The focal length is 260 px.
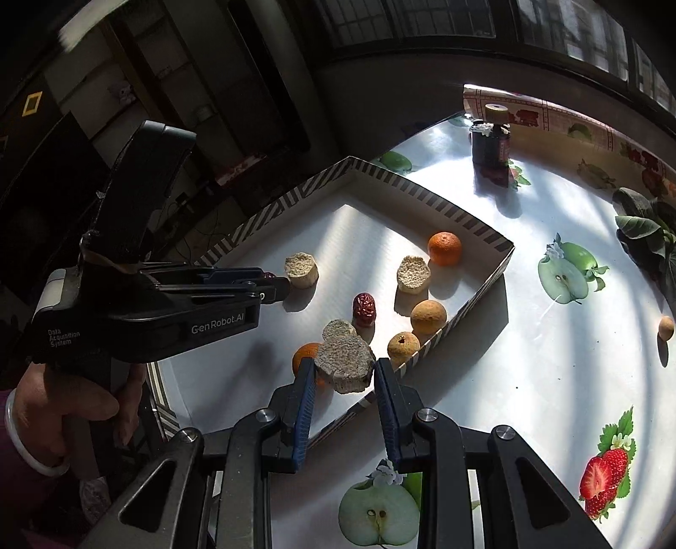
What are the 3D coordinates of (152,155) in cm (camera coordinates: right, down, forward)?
(-7.4, -5.7, 7.1)

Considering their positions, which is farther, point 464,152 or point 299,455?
point 464,152

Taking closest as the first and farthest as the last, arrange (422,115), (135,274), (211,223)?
(135,274), (422,115), (211,223)

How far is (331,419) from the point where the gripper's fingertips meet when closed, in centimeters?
7.3

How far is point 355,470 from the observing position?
156 mm

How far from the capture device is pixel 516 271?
0.659 feet

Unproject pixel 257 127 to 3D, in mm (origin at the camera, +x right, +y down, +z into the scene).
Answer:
(-578, -1202, 1455)

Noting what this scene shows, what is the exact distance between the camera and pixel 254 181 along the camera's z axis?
4.103ft

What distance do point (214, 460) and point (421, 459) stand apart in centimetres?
6.3

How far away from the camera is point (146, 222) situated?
81 millimetres

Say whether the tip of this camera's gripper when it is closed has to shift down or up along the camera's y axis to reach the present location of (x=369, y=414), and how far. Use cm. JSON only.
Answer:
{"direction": "down", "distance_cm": 4.7}

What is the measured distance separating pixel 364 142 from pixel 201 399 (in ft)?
6.39

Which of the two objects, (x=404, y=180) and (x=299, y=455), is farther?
(x=404, y=180)

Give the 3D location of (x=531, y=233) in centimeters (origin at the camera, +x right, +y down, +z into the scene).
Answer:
(20.2, -7.0, 21.5)

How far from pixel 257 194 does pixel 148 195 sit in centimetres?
171.3

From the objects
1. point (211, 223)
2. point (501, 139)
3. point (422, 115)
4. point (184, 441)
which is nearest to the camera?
point (184, 441)

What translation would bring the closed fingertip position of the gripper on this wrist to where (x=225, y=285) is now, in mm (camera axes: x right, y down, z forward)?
(-66, -45, 9)

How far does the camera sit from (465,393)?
0.16 m

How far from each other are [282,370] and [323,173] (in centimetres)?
22.4

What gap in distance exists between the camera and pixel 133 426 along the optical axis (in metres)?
0.11

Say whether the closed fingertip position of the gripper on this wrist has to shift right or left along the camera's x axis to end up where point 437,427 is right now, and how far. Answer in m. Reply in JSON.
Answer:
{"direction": "right", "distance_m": 0.029}

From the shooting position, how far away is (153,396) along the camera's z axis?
0.18 meters

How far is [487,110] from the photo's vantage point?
231 millimetres

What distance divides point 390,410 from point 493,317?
15.2 centimetres

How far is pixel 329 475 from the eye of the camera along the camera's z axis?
0.16 m

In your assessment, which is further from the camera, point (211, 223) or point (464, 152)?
point (211, 223)

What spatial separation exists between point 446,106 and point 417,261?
1.36 m
